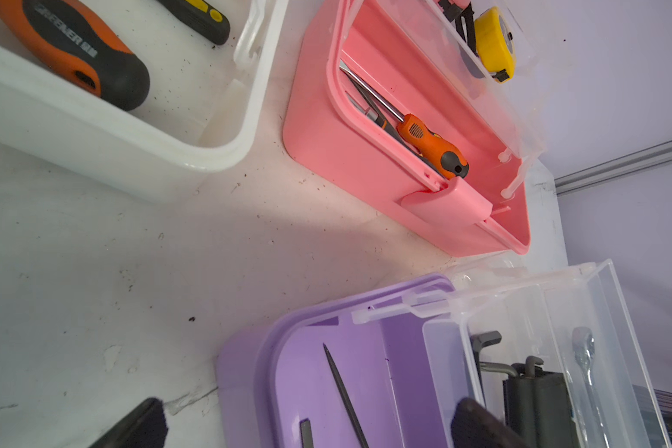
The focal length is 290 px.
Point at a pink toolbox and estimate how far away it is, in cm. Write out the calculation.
Pixel: (389, 35)
Edges: (375, 208), (470, 53)
Span in pixels = √((470 - 375)² + (208 - 53)²) = 182 px
Real span ≈ 15.5 cm
Depth = focal length × real span / span in pixels = 290 × 15.5 / 182 = 24.7 cm
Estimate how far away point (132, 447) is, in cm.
7.8
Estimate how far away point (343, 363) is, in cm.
20.3
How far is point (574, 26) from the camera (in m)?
0.395
